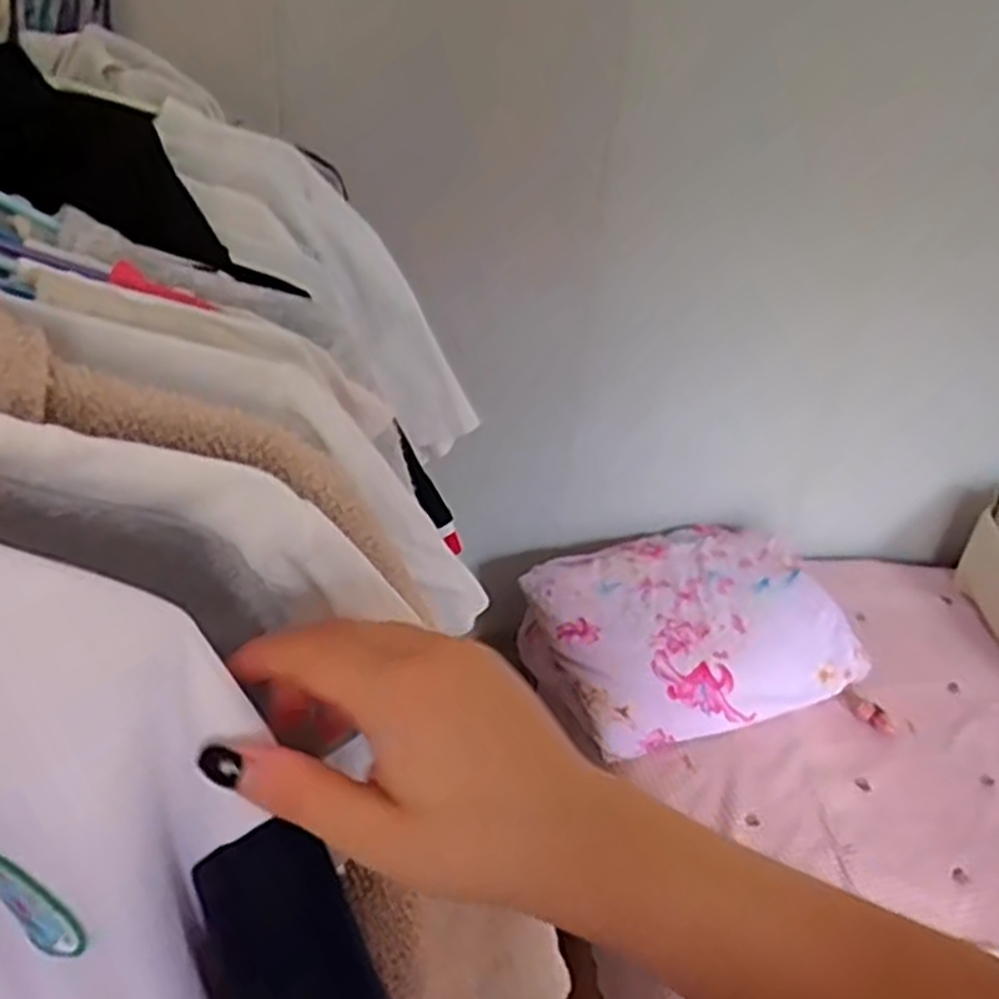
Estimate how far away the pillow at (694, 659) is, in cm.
120.2
